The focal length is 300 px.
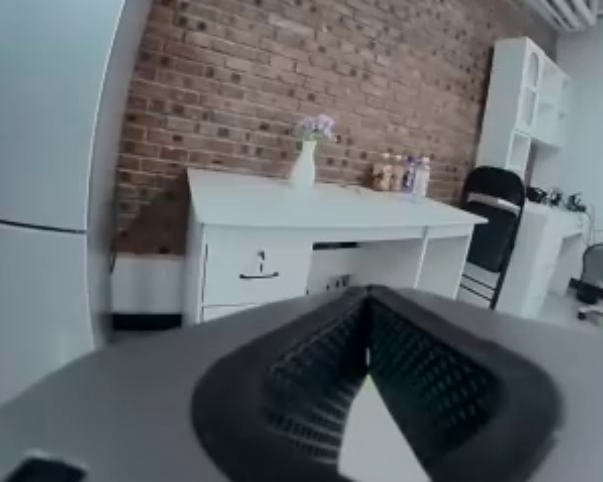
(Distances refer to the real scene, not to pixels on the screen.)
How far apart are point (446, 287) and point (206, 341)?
1.57 meters

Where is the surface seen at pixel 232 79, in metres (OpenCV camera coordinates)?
(-0.313, -0.650, 1.161)

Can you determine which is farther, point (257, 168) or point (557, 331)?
point (257, 168)

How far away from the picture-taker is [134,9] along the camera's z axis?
0.61 metres

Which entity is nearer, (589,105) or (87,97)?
(87,97)

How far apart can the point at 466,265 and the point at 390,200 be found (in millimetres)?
968

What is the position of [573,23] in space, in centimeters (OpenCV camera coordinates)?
(255.9, -191.1, 163.0)

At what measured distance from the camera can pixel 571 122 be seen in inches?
79.09

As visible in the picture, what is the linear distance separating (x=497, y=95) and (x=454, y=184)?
0.72m

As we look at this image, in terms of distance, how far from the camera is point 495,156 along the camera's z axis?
1732 mm

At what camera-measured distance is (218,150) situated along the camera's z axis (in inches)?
49.97

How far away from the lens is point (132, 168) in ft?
3.83

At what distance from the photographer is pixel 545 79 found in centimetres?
160.9

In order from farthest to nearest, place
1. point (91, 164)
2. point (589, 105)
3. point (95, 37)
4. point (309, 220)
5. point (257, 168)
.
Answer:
point (589, 105) > point (257, 168) > point (309, 220) > point (91, 164) > point (95, 37)

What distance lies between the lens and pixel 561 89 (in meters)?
1.75

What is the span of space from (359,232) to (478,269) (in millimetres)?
1274

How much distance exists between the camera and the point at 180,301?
1425 millimetres

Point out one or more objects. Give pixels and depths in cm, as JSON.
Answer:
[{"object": "desk", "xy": [269, 210], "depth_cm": 91.7}]
